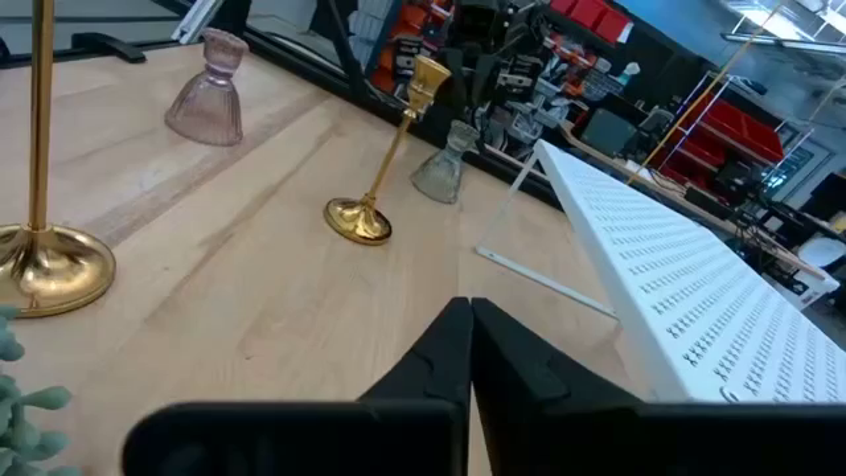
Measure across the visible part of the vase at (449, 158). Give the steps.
Actual span ≈ 10.8 cm
Opposite edges: (429, 195), (468, 126)
Span in pixels = sqrt((468 - 429)^2 + (195 - 126)^2) = 79 px
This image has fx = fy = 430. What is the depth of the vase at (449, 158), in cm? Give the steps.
Distance = focal length * actual span / span in pixels = 430 * 10.8 / 79 = 58.8 cm
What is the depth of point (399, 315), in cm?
33.9
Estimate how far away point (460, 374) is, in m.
0.065
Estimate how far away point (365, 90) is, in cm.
70.3
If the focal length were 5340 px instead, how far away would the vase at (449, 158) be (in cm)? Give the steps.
Distance = focal length * actual span / span in pixels = 5340 * 10.8 / 79 = 730.0 cm
